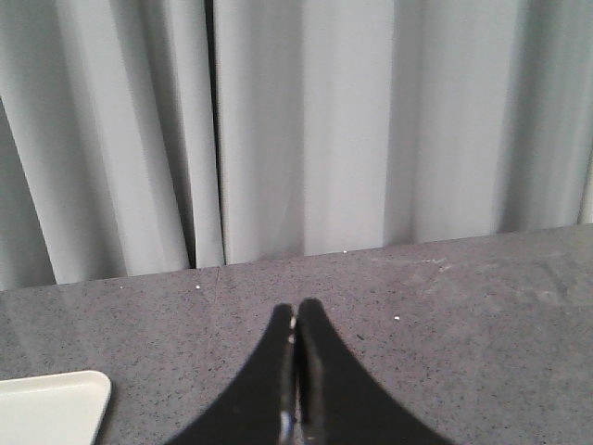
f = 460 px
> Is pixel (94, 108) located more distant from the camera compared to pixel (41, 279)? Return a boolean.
False
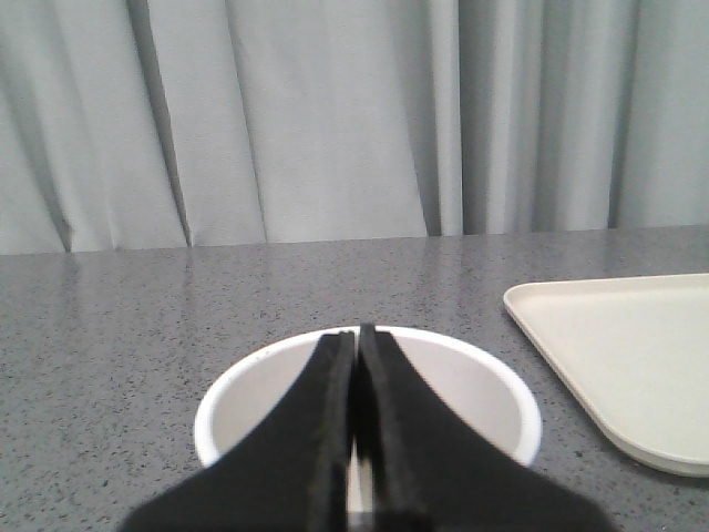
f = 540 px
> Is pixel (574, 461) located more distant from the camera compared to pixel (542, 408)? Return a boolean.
False
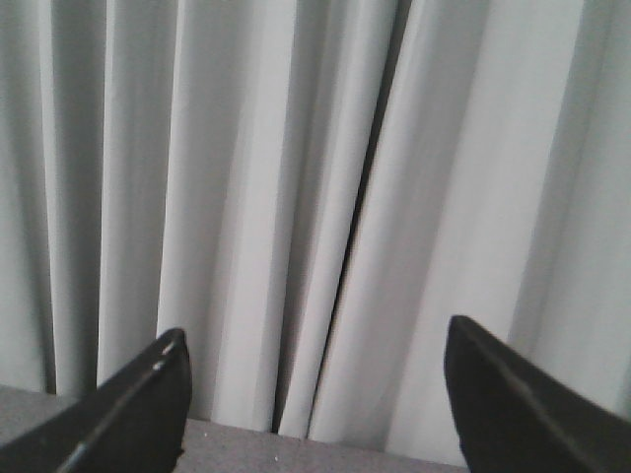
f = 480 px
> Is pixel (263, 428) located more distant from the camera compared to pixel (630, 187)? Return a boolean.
True
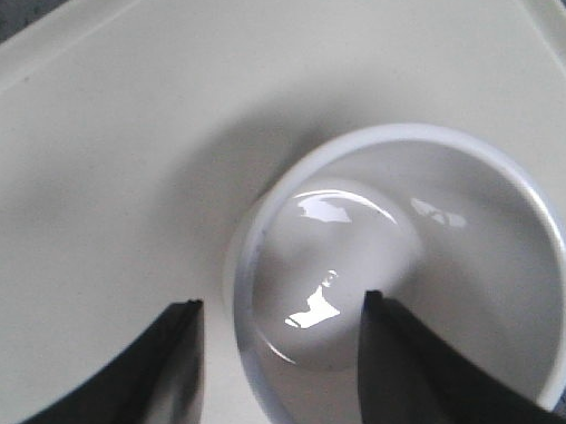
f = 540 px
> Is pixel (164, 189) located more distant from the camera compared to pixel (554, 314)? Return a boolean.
True
